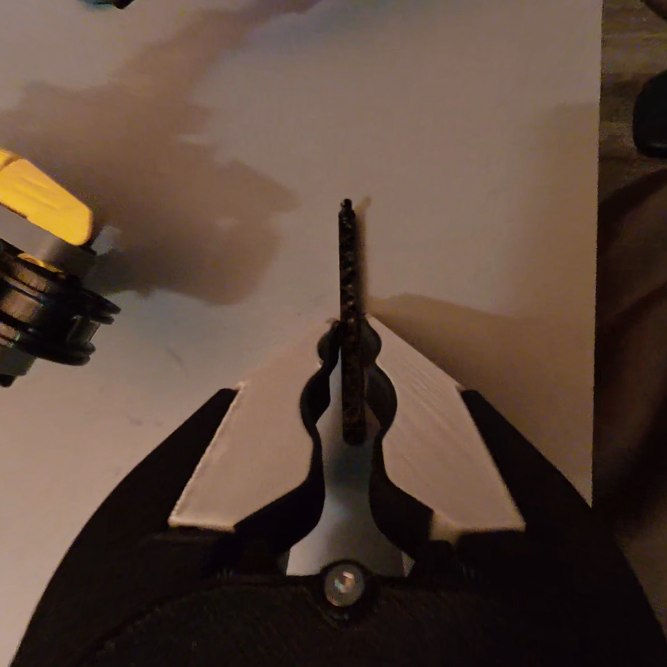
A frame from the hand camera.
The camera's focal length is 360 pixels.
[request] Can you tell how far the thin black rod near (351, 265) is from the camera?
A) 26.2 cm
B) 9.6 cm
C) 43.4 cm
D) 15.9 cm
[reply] D
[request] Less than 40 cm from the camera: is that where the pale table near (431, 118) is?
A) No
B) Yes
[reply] B
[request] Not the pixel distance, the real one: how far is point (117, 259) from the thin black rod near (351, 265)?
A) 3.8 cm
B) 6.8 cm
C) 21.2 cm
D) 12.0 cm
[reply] D
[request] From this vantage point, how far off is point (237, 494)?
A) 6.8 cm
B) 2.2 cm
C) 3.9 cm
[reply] A
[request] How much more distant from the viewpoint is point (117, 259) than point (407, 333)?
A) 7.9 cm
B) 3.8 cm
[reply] B
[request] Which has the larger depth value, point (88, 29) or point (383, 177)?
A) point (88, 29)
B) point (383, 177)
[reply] A
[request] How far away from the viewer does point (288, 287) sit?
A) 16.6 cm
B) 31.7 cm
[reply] A
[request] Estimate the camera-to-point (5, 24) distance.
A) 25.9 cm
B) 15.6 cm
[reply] A
